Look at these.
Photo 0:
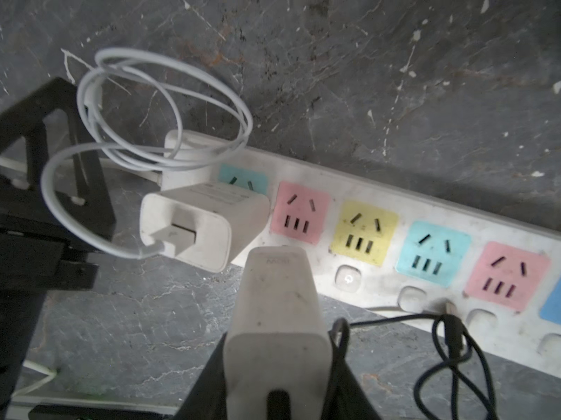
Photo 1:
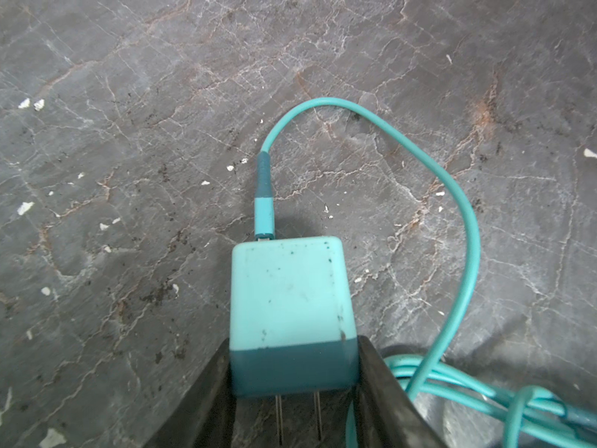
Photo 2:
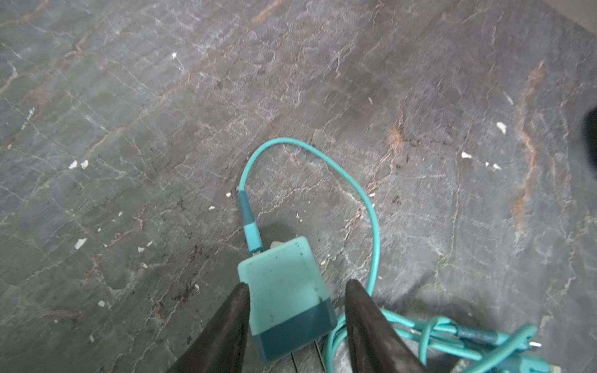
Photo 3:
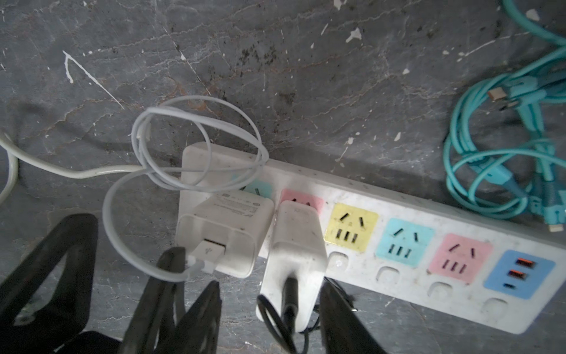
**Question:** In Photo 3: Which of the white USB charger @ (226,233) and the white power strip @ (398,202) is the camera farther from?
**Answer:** white power strip

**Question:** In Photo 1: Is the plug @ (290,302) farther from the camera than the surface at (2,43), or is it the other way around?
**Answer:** surface at (2,43)

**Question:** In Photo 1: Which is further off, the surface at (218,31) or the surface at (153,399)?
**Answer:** surface at (218,31)

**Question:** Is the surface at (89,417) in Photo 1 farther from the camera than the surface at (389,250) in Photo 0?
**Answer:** no

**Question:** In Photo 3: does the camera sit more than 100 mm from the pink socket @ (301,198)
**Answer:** yes

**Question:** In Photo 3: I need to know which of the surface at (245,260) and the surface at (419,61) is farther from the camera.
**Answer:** surface at (419,61)

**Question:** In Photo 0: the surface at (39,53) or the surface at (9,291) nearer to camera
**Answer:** surface at (9,291)

